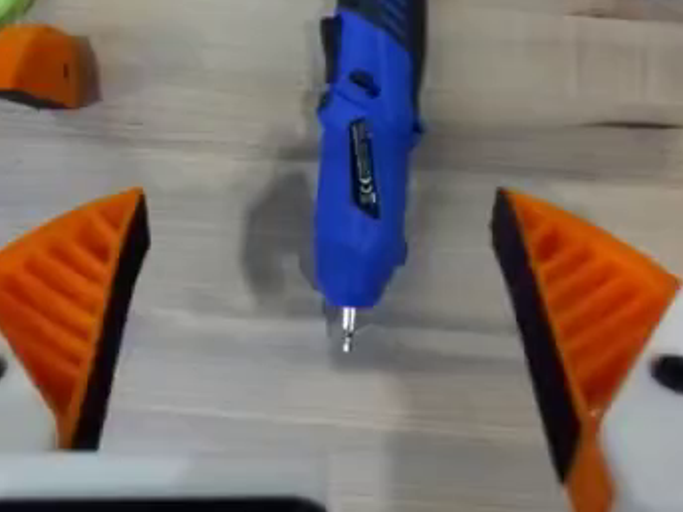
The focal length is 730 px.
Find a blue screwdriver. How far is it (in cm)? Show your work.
Position in the image: (374, 30)
Edge pixels: (322, 131), (419, 133)
Size in pixels = √((419 - 322)² + (133 - 131)²) = 97 px
Physical size ≈ 5.0 cm
Depth = focal length · physical size / size in pixels = 730 · 5.0 / 97 = 37.6 cm
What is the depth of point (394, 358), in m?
0.404
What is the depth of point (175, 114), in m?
0.405
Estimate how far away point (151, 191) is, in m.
0.405
